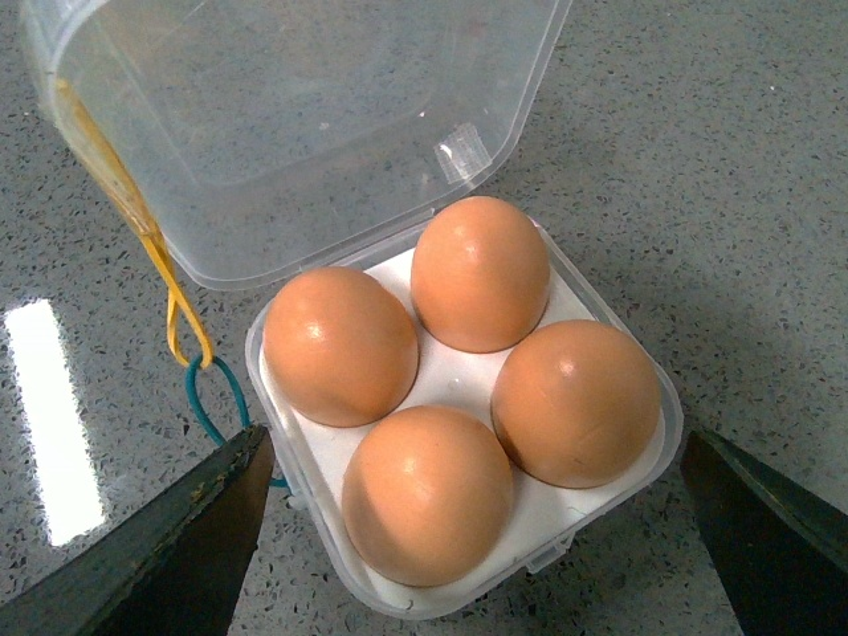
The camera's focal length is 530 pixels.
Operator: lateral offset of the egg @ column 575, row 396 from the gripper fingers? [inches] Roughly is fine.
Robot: Right 1 in.
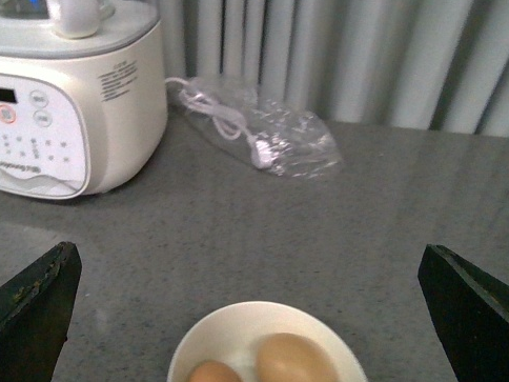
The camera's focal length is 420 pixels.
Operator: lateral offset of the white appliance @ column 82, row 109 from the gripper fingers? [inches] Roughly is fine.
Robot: Left 5 in.
